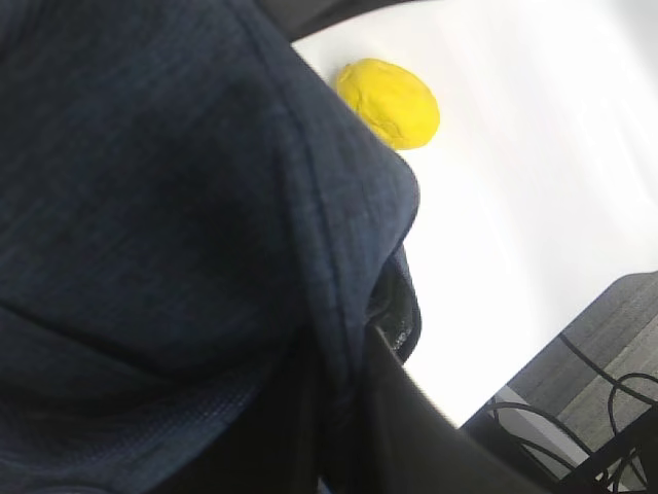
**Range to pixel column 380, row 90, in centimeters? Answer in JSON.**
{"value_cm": 28.9}

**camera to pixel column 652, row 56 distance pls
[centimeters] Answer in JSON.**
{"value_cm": 41.8}

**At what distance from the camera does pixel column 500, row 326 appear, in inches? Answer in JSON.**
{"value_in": 14.7}

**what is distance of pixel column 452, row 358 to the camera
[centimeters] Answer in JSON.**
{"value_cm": 35.9}

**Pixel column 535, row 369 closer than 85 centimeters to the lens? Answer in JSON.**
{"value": false}

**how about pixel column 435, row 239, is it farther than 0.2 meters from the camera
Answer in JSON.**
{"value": true}

